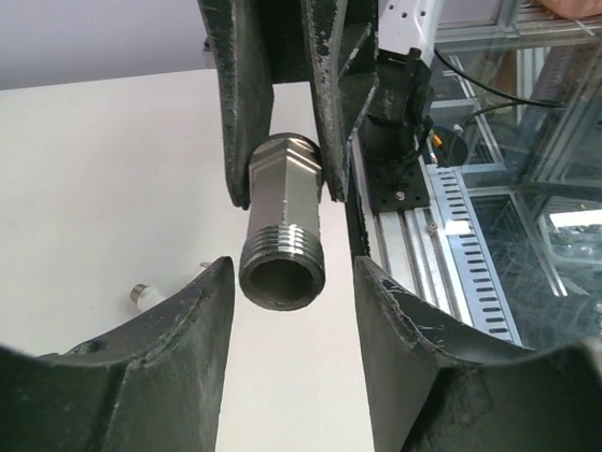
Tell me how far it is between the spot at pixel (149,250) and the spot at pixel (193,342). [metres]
about 0.441 m

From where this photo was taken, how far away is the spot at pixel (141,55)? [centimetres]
about 76.4 cm

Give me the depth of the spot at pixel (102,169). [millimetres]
about 596 mm

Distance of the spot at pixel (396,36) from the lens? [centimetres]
about 42.4 cm

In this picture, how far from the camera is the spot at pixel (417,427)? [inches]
about 2.9 in

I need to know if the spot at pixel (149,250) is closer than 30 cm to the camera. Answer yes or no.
no

